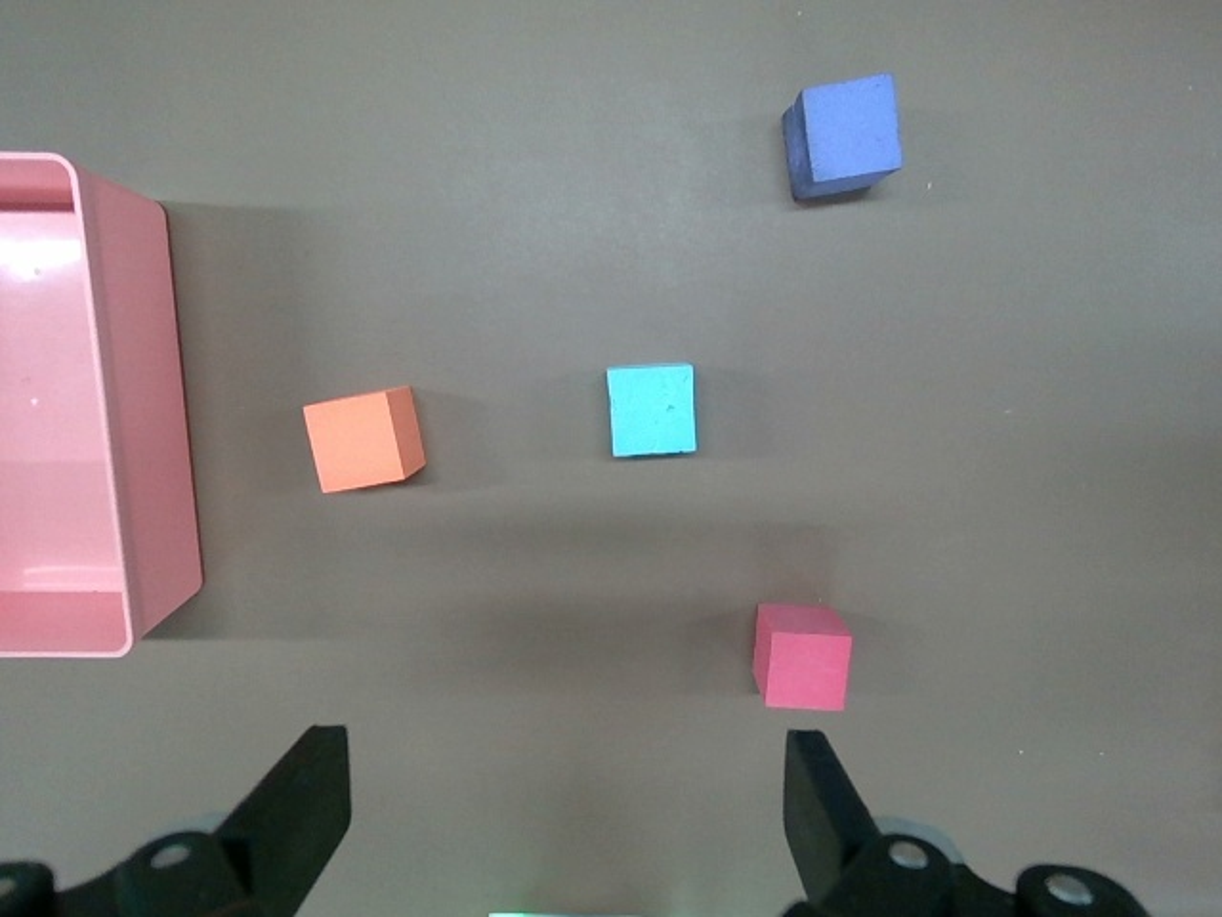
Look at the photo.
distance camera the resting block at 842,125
47.0 centimeters
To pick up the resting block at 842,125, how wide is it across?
7.3 centimeters
